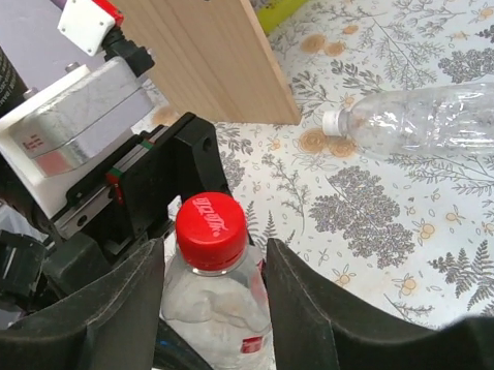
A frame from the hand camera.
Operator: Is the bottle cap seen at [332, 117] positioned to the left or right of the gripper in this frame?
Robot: Right
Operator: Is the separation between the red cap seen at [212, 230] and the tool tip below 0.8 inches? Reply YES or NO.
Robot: YES
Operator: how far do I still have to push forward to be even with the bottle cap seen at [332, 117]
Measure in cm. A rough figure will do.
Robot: Around 29 centimetres
